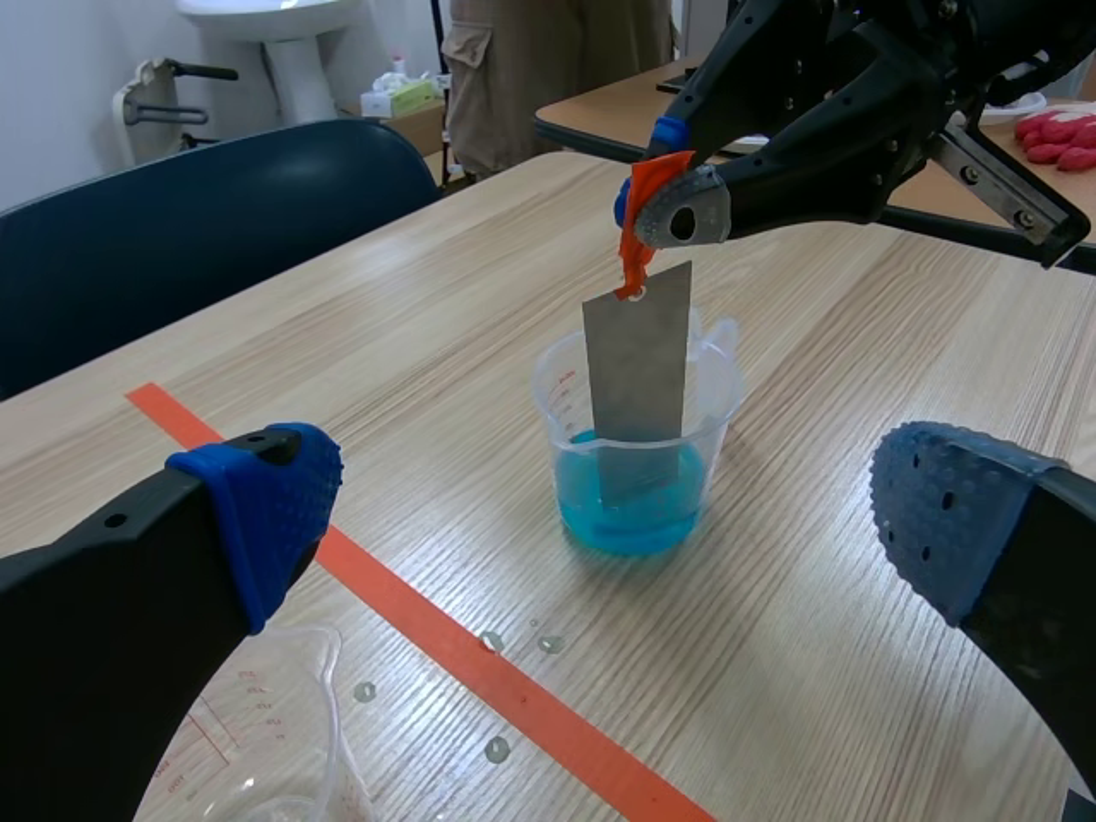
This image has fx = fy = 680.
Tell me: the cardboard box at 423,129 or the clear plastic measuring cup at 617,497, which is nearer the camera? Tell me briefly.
Going with the clear plastic measuring cup.
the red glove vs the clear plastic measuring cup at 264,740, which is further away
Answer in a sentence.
The red glove lies farther out.
